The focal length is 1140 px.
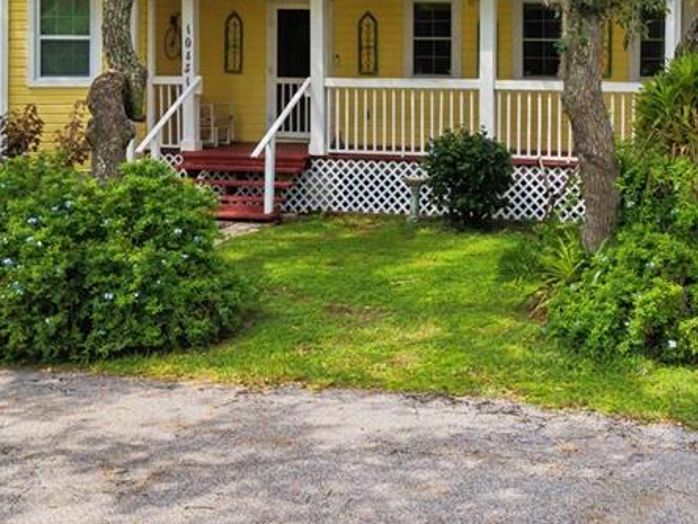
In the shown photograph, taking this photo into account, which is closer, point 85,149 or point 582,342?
point 582,342

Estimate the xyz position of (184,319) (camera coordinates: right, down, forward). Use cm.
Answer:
(-113, 38, 824)

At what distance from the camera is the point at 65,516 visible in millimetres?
5259

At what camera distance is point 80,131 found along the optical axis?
15.5m

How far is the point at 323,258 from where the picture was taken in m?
11.7

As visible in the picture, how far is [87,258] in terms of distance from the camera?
26.7ft

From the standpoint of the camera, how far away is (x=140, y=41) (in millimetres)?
16039

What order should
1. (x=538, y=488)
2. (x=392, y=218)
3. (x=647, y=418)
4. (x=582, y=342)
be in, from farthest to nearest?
(x=392, y=218) > (x=582, y=342) > (x=647, y=418) > (x=538, y=488)

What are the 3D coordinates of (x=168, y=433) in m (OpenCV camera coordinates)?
(-0.95, 0.90, 6.45)

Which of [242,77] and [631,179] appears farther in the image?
[242,77]

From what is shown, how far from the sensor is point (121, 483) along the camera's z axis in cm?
567

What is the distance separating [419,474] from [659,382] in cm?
204

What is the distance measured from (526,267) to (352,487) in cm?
443

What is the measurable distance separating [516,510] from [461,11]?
1124 centimetres

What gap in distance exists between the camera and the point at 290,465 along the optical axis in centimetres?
584

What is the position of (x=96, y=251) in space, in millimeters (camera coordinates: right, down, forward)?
(-1706, -89, 8117)

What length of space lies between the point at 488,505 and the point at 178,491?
4.72ft

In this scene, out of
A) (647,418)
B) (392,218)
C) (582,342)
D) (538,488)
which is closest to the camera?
(538,488)

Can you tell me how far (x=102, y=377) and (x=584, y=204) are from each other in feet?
11.6

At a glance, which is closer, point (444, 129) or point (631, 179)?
point (631, 179)

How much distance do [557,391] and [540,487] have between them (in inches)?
63.8

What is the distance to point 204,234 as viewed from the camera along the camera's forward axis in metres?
8.46

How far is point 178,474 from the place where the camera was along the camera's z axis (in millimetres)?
5759
